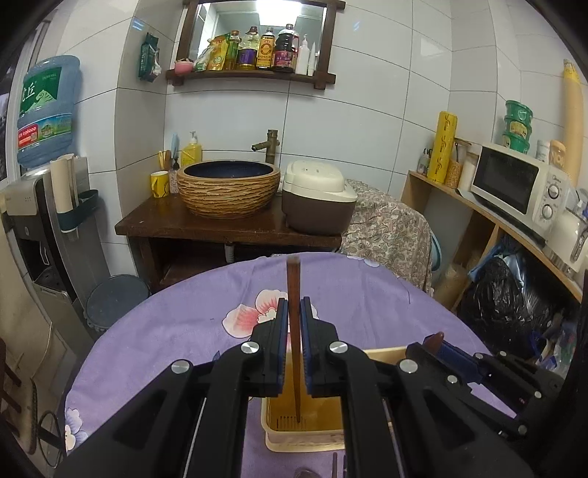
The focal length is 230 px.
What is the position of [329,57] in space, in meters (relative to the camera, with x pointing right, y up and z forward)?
(0.159, 0.857, 0.742)

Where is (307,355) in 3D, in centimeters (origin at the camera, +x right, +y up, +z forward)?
(0.5, -4.0, 7.7)

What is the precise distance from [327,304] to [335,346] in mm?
355

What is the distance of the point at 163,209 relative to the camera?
0.749 meters

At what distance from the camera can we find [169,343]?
0.296 meters

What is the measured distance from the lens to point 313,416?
0.230 meters

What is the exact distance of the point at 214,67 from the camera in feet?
2.221

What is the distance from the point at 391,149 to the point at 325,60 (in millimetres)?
563

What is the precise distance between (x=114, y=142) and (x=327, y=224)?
2.567 feet

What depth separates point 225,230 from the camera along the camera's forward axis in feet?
2.161

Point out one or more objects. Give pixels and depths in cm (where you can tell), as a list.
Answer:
- brown chopstick (293,294)
- basin stand (228,224): 68.7 cm
- microwave (511,184)
- rice cooker (316,202): 61.3 cm
- yellow utensil basket (305,439): 11.3 cm
- metal spoon (305,473)

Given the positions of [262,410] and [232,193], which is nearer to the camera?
[262,410]

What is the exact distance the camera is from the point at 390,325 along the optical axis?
38.5 cm

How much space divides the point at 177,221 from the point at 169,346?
49.0cm

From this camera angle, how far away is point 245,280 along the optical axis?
448 mm

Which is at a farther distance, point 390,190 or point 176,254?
point 390,190

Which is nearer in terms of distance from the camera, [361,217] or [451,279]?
[361,217]

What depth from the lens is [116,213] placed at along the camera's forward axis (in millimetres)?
644
